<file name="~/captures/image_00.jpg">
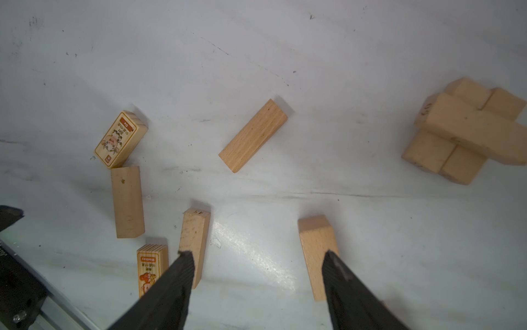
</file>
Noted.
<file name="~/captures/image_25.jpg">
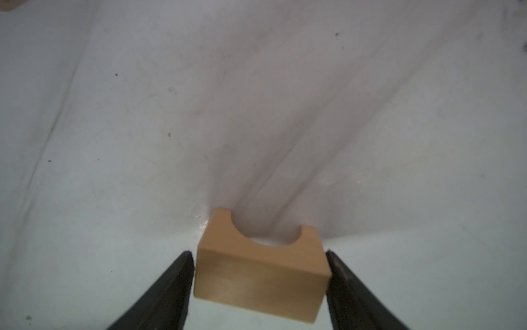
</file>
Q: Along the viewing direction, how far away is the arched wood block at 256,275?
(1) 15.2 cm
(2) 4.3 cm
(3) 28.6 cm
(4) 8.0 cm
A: (4) 8.0 cm
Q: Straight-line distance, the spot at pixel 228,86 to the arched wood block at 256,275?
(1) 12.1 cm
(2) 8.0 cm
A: (2) 8.0 cm
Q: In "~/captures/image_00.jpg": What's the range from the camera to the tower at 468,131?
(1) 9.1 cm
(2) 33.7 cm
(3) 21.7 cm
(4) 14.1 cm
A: (4) 14.1 cm
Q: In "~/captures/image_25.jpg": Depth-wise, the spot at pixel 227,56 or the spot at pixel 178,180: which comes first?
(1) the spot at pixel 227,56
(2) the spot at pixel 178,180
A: (1) the spot at pixel 227,56
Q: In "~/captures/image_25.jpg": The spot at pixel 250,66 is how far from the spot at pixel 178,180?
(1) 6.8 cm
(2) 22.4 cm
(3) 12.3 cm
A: (1) 6.8 cm
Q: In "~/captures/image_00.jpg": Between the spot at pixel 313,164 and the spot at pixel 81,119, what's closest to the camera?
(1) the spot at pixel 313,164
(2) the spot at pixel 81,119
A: (1) the spot at pixel 313,164
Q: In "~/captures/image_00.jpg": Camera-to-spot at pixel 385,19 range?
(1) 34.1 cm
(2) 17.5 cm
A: (2) 17.5 cm
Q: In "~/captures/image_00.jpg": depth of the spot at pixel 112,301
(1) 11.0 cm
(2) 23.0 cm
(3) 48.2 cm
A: (2) 23.0 cm
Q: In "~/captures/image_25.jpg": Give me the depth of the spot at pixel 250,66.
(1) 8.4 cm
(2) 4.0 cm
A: (1) 8.4 cm
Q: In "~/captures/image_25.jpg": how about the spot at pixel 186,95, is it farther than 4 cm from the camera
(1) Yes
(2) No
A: (1) Yes
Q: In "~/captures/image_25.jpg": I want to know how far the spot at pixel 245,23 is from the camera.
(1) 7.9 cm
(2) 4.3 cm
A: (1) 7.9 cm
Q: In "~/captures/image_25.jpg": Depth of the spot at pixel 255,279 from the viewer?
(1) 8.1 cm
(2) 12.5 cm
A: (1) 8.1 cm
